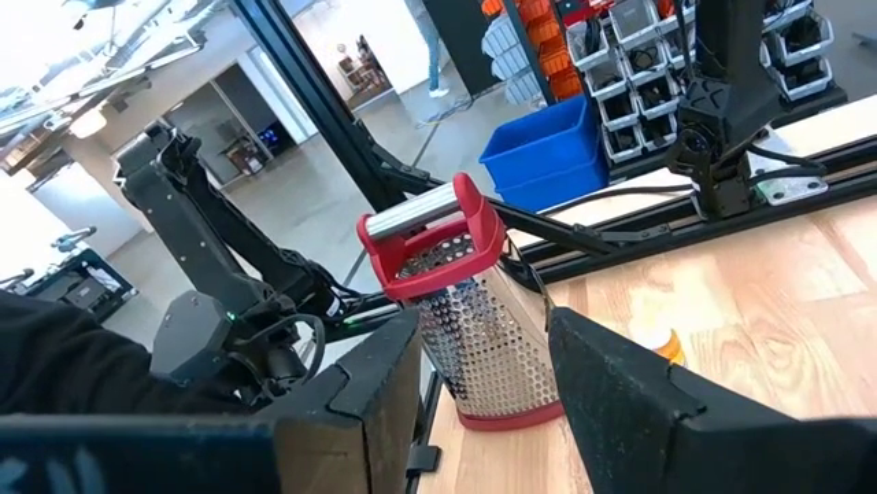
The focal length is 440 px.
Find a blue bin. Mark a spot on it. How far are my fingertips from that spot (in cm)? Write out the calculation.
Where the fingertips would meet: pixel (483, 323), depth ≈ 10.9 cm
Blue bin: pixel (543, 144), depth ≈ 206.8 cm
Forward = object depth − fingertip depth = 206.8 − 10.9 = 195.9 cm
Right of the fingertips ≈ 47.1 cm
Down from the fingertips ≈ -50.2 cm
Total distance = √(forward² + right² + down²) = √(195.9² + 47.1² + (-50.2)²) = 207.6 cm
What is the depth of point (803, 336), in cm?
36.3
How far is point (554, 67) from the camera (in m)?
2.35
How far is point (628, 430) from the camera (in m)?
0.07
